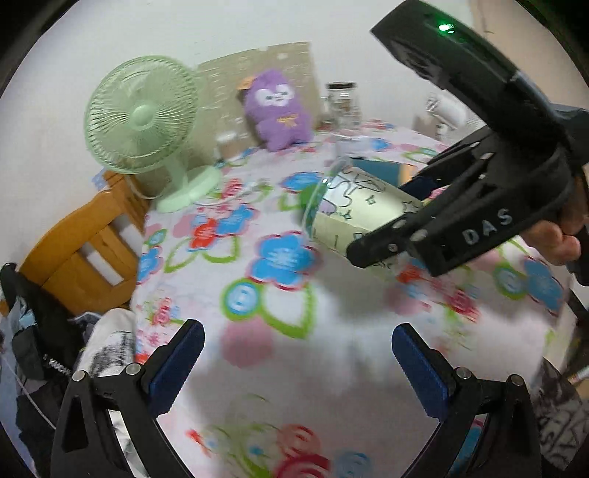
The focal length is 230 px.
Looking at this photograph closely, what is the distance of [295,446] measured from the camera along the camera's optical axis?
5.17 inches

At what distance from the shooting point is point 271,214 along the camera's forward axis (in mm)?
333

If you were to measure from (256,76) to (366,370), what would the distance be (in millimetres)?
628

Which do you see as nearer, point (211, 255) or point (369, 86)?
point (211, 255)

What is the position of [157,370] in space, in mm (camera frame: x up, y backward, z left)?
(-42, -65, 51)

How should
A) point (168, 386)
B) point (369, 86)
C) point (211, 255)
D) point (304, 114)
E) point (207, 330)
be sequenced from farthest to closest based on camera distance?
point (369, 86)
point (304, 114)
point (211, 255)
point (207, 330)
point (168, 386)

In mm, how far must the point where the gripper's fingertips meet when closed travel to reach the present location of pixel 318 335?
78

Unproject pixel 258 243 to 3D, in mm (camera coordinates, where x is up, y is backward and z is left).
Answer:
(16, -295, 50)

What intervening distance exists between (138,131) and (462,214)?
0.407m

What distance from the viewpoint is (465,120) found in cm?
56.2

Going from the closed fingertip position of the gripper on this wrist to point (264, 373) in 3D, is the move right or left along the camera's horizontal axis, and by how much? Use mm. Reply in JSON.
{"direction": "left", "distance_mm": 28}

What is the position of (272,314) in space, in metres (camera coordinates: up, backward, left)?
(-0.058, -0.220, 0.024)

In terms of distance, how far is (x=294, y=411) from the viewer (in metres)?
0.153

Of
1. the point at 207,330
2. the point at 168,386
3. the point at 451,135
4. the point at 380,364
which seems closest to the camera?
the point at 168,386

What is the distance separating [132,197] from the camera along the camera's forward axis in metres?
0.450

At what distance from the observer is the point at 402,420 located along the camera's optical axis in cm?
12.7

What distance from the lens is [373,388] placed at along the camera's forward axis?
0.501 ft

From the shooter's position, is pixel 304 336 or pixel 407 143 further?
pixel 407 143

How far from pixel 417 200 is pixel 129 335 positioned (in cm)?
55.9

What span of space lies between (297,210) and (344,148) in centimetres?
12.5

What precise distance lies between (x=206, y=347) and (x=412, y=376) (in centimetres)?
19.5

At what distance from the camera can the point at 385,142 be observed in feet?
1.485

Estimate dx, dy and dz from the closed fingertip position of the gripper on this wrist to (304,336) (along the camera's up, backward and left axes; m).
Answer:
(-0.038, -0.068, -0.008)

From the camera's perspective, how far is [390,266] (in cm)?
15.0

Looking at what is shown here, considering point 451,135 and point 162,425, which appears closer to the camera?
point 162,425

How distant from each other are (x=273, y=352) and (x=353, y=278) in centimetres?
10.9

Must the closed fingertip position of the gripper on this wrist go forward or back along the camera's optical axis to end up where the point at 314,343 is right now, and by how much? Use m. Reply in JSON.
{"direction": "forward", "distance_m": 0.061}
